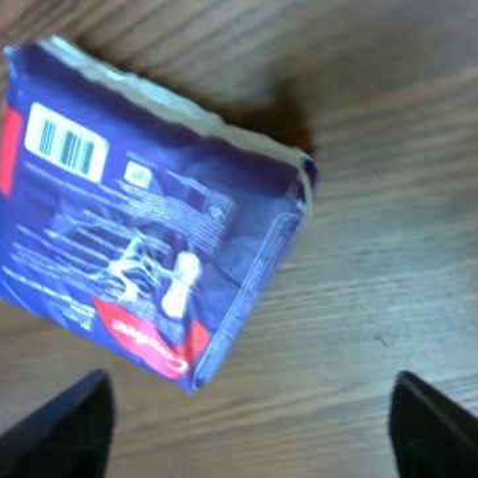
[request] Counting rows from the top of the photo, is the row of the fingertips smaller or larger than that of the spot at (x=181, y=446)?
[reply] The row number is smaller for the fingertips.
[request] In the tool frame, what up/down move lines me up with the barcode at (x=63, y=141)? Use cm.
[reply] The gripper should go 3.6 centimeters up.
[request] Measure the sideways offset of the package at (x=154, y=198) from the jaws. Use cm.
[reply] Just about 3.7 centimeters left.
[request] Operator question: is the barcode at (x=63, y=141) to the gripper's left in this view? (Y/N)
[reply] Y
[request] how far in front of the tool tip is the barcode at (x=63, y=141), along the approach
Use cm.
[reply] 9.1 centimeters ahead.
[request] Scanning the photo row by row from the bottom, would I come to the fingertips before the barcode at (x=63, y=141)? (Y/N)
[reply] Y.
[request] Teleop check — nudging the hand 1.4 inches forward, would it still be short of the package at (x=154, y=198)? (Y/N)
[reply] Y
